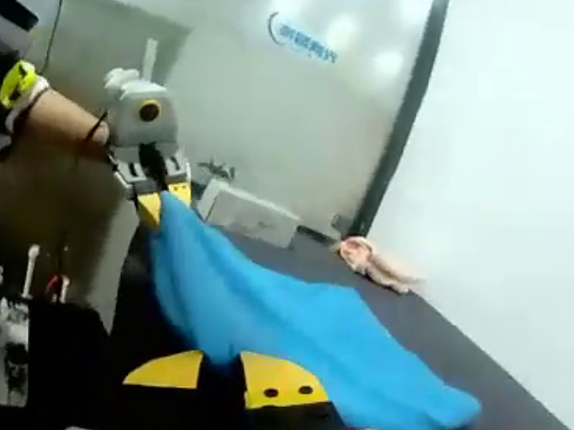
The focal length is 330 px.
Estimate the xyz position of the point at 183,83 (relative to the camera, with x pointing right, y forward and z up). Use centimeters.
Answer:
(-28.4, 85.3, 37.5)

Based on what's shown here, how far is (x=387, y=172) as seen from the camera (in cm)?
109.6

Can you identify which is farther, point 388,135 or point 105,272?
point 388,135

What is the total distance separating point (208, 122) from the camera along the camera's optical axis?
2.982 feet

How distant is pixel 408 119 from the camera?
1067 millimetres

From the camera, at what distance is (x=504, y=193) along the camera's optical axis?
0.665 metres

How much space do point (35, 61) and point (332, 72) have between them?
3.004ft

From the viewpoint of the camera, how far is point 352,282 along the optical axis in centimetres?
65.1

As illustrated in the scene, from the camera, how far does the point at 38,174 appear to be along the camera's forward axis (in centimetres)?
78.9

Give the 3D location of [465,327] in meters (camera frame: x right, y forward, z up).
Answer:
(0.419, 0.651, -0.256)

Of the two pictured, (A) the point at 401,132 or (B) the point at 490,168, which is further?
(A) the point at 401,132

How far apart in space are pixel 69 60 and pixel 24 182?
1.332ft

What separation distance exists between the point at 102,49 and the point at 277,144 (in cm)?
59.9

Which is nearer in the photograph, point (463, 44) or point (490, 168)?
point (490, 168)

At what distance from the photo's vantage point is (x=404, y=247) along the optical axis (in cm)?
93.9

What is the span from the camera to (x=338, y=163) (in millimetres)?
1069

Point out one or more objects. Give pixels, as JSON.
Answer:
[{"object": "glass wall", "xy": [260, 28]}]

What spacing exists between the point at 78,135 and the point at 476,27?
1.159 metres
